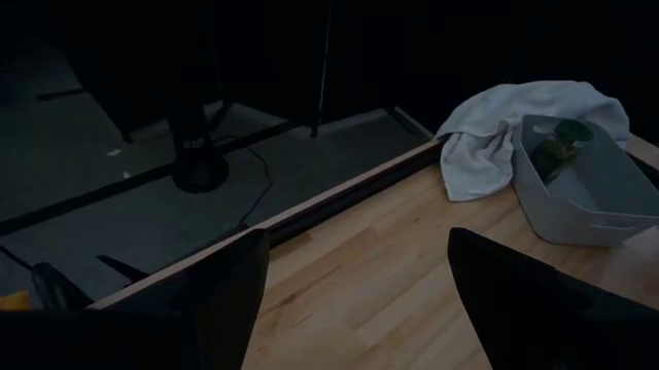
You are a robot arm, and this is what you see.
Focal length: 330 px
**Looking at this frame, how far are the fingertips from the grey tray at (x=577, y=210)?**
417 millimetres.

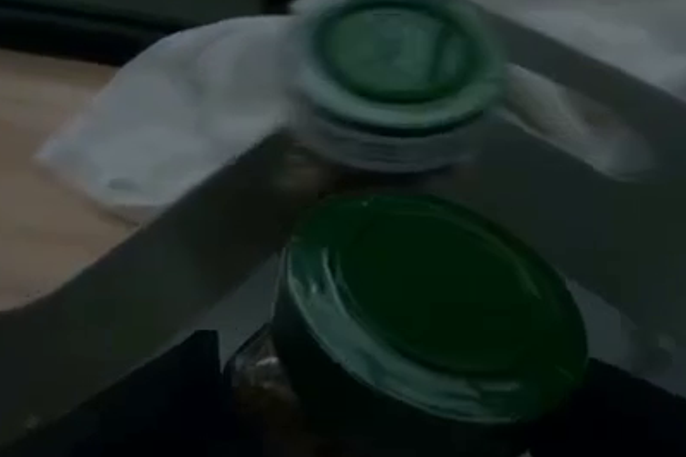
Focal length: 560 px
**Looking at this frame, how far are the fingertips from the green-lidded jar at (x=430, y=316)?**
36 millimetres.

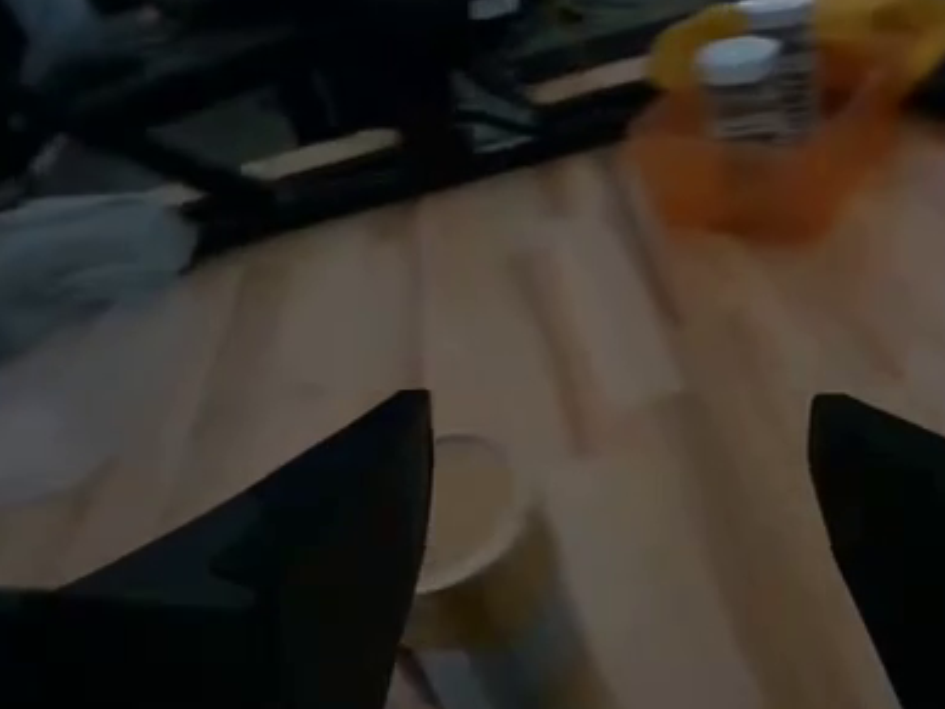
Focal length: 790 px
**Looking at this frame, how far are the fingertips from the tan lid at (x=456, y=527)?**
117 millimetres.

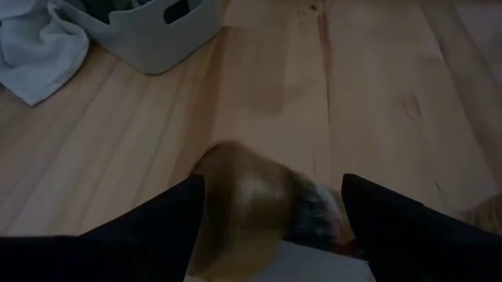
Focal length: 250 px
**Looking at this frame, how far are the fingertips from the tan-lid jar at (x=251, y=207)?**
15 millimetres.

